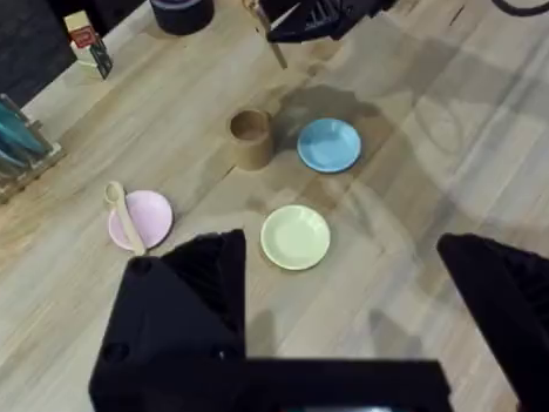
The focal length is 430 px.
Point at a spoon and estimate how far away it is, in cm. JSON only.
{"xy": [115, 191], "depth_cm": 55.3}
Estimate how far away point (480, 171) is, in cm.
51.9
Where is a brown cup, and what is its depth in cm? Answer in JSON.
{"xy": [248, 127], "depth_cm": 53.0}
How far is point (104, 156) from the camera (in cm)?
57.7
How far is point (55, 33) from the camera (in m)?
1.88
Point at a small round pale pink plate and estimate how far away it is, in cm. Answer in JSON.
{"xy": [149, 208], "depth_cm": 53.2}
